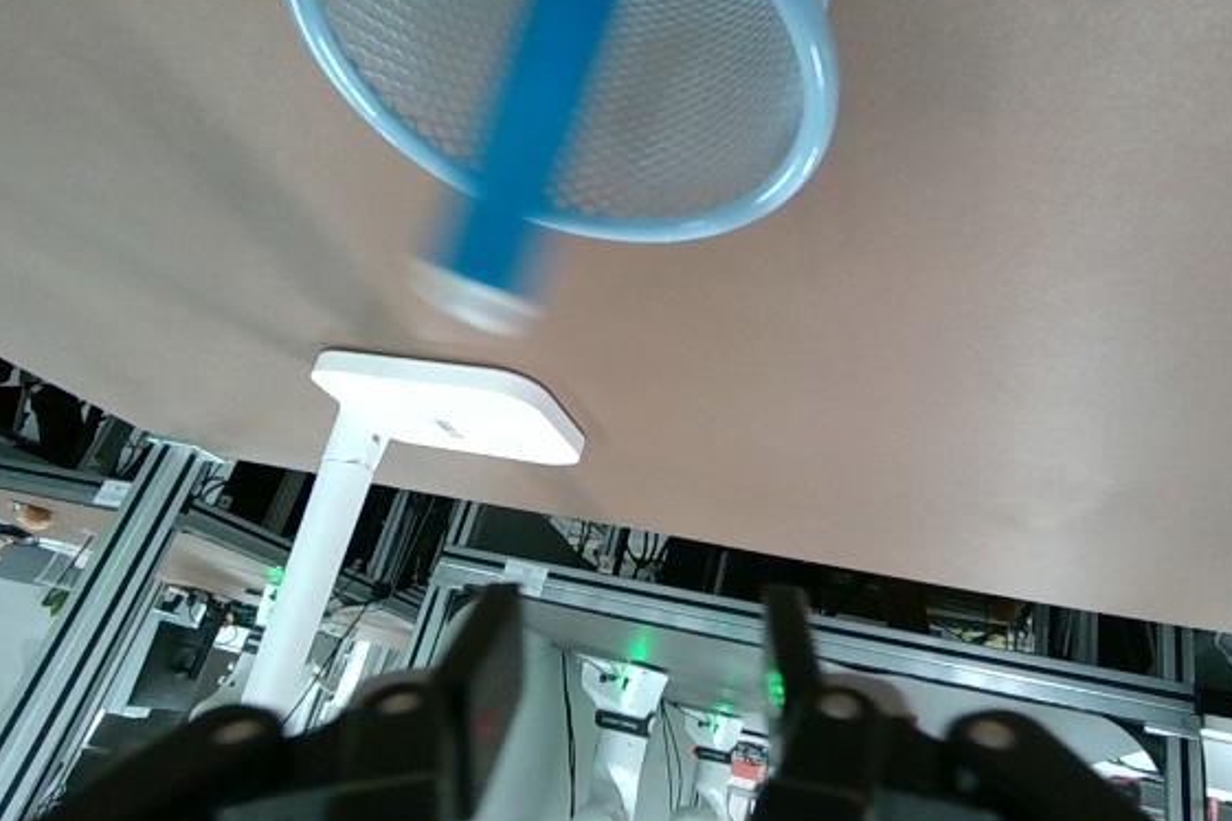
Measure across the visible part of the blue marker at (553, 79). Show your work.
Actual span ≈ 1.2 cm
Edge pixels: (509, 64), (582, 89)
Span in the image = sqrt((582 - 509)^2 + (89 - 64)^2) = 77 px
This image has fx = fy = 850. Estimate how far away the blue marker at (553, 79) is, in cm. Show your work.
Depth = focal length * actual span / span in the image = 850 * 1.2 / 77 = 13.2 cm
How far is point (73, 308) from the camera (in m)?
0.580
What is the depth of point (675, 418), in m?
0.512
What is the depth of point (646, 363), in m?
0.450
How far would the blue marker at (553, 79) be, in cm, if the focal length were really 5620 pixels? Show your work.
Depth = focal length * actual span / span in the image = 5620 * 1.2 / 77 = 87.6 cm
